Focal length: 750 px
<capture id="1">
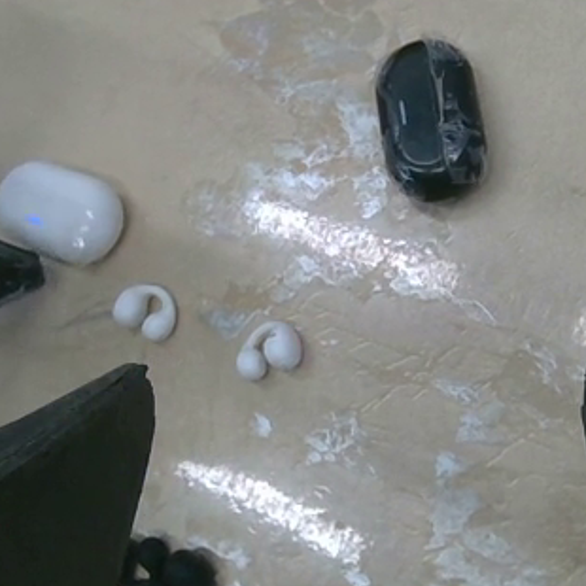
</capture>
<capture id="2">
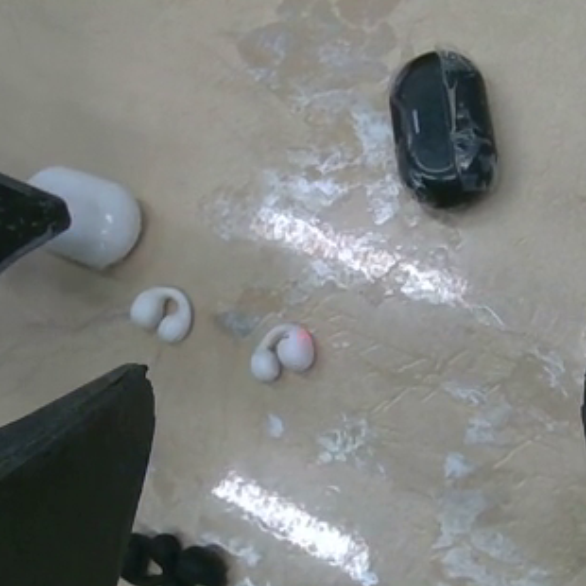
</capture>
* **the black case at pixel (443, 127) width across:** 3.8 cm.
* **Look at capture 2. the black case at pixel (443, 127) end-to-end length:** 6.4 cm.
